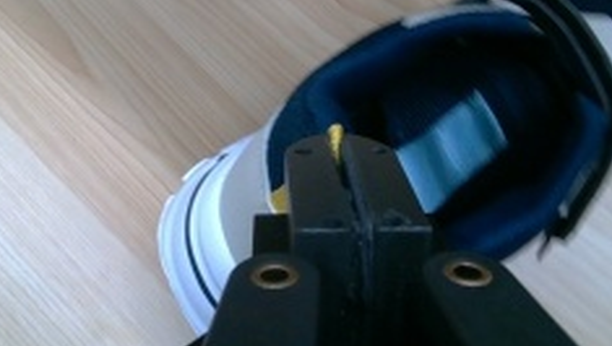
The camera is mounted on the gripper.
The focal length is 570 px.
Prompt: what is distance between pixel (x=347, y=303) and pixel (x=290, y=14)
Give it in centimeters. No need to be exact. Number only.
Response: 20

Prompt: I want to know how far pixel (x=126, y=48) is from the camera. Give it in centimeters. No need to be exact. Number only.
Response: 25

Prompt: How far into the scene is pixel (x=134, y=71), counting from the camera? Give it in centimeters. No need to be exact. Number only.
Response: 25

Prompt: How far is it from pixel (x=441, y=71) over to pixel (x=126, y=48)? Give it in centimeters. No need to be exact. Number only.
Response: 15

